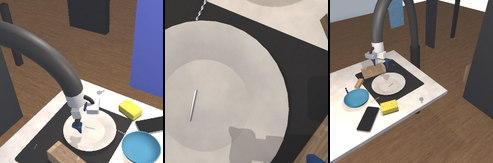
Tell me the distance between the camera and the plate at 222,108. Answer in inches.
8.1 inches, roughly.
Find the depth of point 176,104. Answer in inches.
8.2 inches.
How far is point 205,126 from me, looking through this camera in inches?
About 8.1 inches.
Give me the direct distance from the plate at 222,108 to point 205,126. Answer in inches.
1.4 inches
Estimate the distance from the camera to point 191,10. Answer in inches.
Around 8.4 inches.
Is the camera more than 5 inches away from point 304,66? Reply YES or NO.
YES
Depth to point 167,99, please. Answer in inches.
Approximately 8.2 inches.
